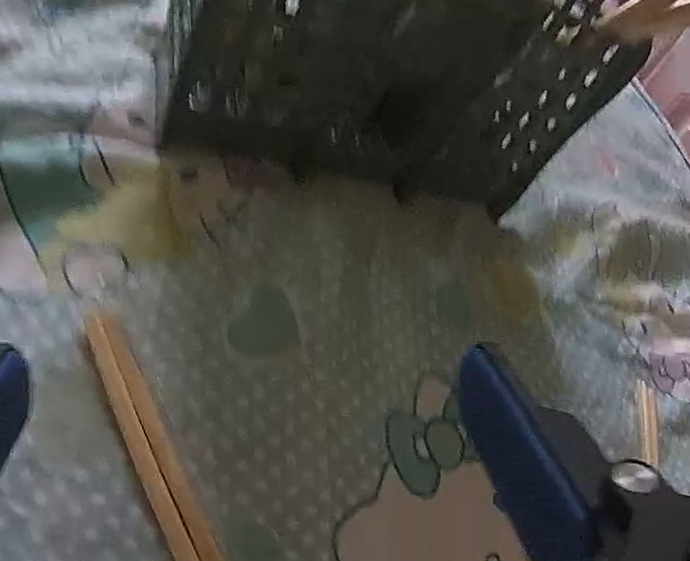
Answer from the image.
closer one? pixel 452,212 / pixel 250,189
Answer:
pixel 250,189
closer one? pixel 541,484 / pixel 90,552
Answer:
pixel 541,484
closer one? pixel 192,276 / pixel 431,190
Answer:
pixel 192,276
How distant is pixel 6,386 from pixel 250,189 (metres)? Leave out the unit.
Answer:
0.134
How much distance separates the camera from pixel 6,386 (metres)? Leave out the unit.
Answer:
0.093
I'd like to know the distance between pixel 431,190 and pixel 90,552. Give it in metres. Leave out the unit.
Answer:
0.204
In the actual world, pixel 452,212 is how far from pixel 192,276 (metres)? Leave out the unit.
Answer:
0.133
